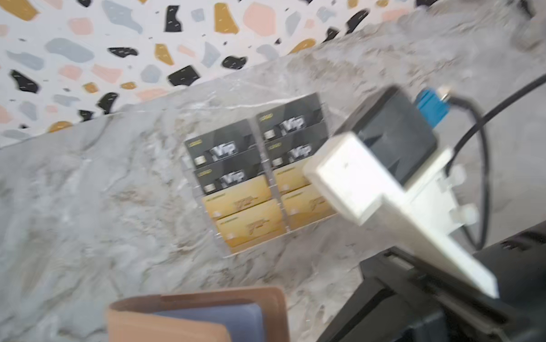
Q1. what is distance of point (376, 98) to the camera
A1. 11.8cm

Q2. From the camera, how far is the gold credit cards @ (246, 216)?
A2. 41.3cm

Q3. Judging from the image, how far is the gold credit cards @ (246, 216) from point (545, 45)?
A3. 57.5cm

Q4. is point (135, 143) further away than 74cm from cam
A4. No

